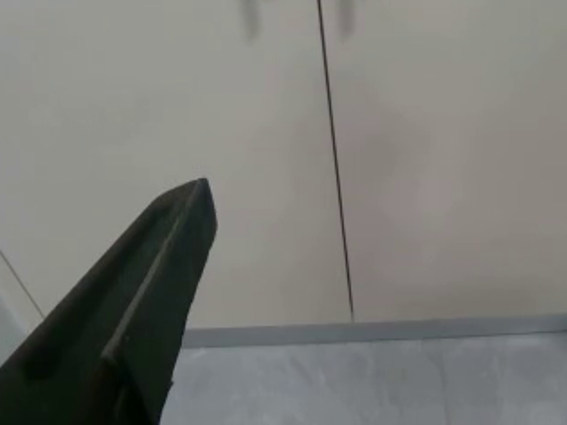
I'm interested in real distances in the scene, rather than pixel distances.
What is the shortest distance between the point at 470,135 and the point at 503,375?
38.8cm

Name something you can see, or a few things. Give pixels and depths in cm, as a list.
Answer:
- cabinet doors (357,72): 51.9 cm

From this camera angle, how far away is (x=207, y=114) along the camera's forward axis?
56.5 cm

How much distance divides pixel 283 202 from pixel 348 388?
311mm

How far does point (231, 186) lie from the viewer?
61.7cm

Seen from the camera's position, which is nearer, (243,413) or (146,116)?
(146,116)

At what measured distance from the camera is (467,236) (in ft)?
2.07

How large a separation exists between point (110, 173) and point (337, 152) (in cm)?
22.9

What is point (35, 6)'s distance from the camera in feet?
1.70

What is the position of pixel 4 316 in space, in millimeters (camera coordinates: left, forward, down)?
(334, 777, 127)

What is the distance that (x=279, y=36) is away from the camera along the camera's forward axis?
0.51 m

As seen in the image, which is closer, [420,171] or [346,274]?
[420,171]

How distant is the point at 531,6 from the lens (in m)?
0.46

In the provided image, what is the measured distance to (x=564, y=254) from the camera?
636 millimetres

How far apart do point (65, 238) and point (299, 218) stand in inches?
10.19

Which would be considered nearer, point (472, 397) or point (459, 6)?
point (459, 6)

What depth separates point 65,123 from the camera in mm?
589

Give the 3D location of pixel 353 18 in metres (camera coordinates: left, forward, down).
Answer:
(-0.059, 0.487, -0.162)
